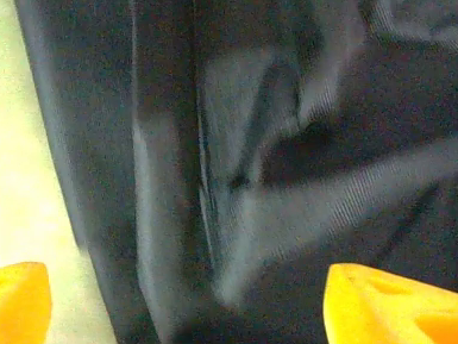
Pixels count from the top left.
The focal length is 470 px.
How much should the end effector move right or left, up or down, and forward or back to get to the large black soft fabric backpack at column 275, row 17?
0.03 m to the right; 0.02 m up; 0.09 m forward
